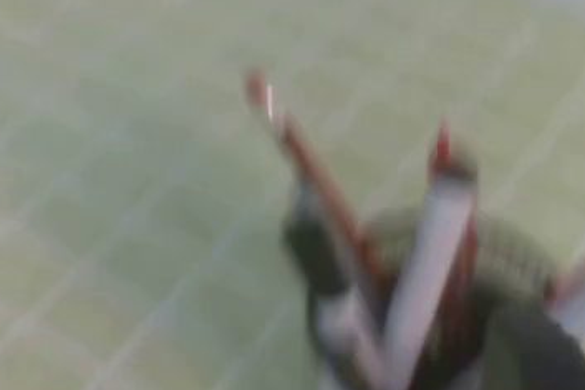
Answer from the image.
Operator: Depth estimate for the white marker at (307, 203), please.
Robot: Approximately 33.0 centimetres.
